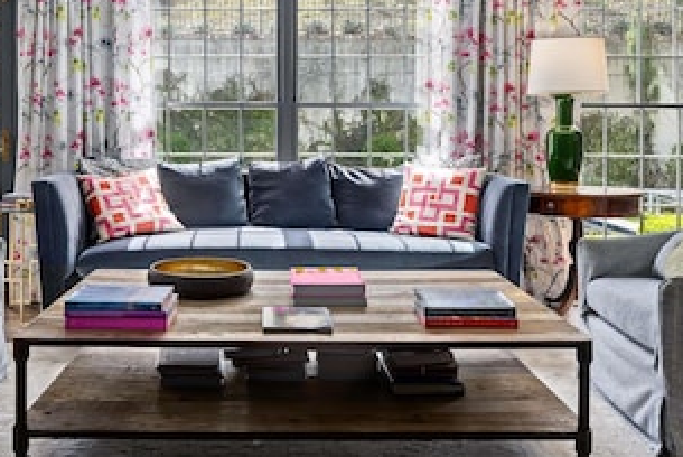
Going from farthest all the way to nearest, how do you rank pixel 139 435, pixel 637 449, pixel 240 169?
pixel 240 169 > pixel 637 449 > pixel 139 435

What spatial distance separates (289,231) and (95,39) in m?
1.68

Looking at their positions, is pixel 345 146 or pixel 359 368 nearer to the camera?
pixel 359 368

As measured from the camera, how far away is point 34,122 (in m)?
5.40

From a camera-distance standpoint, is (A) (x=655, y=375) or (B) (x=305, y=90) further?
(B) (x=305, y=90)

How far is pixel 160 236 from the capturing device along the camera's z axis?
467cm

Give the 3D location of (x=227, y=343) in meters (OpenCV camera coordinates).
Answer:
(-0.31, 0.31, 2.59)

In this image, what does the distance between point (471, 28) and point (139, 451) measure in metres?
3.41

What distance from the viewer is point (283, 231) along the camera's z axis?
4.89 metres

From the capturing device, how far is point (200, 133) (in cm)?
576

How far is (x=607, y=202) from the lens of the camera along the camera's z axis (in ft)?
15.6

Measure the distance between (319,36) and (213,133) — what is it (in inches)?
34.3

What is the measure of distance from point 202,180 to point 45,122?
1107 mm

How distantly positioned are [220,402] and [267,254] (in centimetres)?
166

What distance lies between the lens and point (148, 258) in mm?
4430

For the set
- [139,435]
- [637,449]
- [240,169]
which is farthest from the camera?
[240,169]

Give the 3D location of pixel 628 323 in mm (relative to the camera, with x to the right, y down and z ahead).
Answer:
(981, 321, 3376)

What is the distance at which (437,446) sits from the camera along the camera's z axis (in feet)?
10.1

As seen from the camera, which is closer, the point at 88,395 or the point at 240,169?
the point at 88,395

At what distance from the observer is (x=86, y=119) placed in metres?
5.43

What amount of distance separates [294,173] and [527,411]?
2524 mm

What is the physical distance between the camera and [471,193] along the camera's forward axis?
4.89 metres

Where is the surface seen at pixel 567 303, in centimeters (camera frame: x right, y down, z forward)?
(119, 39, 518)
